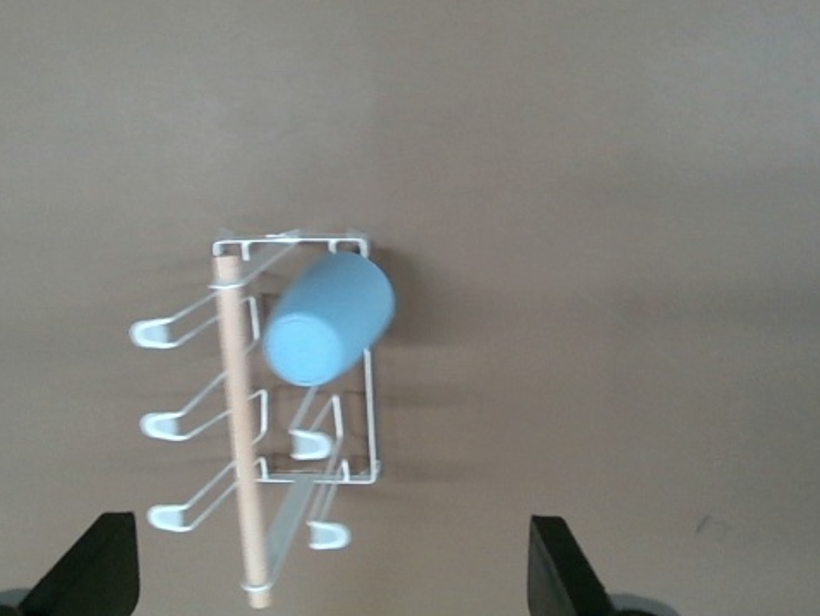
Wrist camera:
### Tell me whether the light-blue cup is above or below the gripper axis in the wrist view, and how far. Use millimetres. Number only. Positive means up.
31

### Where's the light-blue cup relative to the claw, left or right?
left

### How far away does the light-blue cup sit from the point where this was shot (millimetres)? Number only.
438

